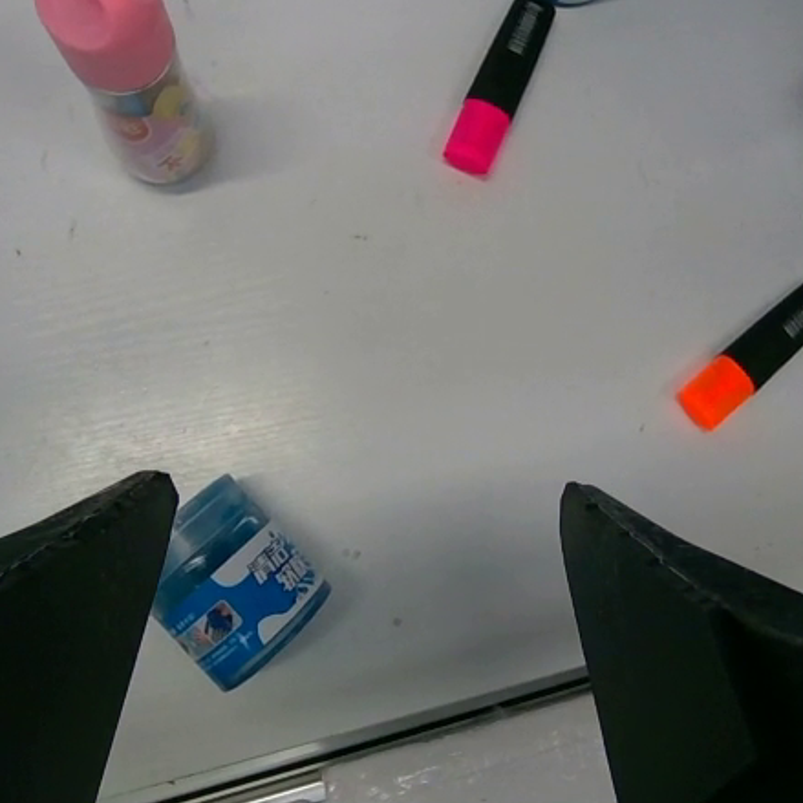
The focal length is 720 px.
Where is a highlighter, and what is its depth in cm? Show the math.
Location: (760, 352)
Edges: (742, 335), (776, 371)
Apparent size = √((776 − 742)² + (371 − 335)²) = 50 px
Real size ≈ 2.5 cm
Distance = focal length × real size ÷ apparent size = 720 × 2.5 ÷ 50 = 36.0 cm
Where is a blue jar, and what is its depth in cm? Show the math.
Location: (238, 589)
Edges: (170, 634), (282, 531)
Apparent size = √((282 − 170)² + (634 − 531)²) = 152 px
Real size ≈ 6.1 cm
Distance = focal length × real size ÷ apparent size = 720 × 6.1 ÷ 152 = 28.9 cm
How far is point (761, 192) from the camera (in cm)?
39.6
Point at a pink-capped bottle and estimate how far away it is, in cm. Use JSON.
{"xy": [105, 17], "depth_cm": 23.8}
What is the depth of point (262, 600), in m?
0.288
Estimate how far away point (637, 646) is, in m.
0.101
